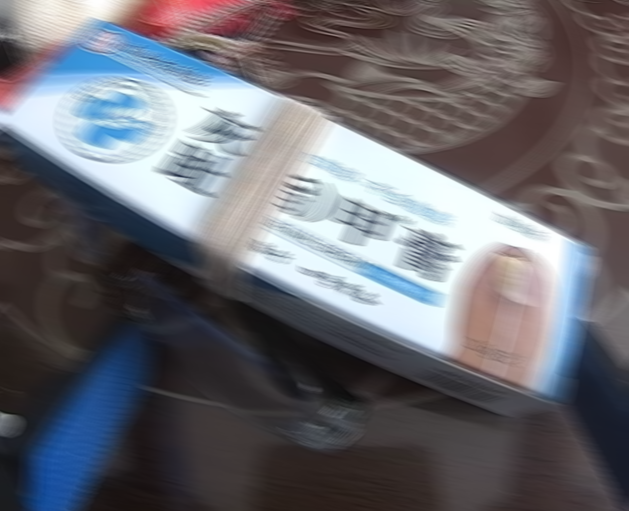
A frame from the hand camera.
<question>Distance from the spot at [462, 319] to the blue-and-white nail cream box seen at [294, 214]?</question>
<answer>Roughly 0.041 m in a straight line.</answer>
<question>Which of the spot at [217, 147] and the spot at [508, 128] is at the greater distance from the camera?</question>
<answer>The more distant is the spot at [508, 128].</answer>
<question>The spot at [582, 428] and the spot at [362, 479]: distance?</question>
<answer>About 0.052 m, straight-line.</answer>
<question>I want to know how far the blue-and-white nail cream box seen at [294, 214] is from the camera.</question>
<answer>0.096 m from the camera.</answer>
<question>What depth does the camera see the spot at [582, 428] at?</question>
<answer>The spot at [582, 428] sits about 0.090 m away.</answer>
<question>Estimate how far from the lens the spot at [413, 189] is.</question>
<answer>The spot at [413, 189] sits about 0.102 m away.</answer>
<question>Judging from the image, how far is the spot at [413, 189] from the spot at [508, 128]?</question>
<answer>Close to 0.074 m.</answer>
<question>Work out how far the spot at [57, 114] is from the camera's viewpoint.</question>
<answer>0.097 m from the camera.</answer>
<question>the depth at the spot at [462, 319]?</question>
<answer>Estimated at 0.093 m.</answer>
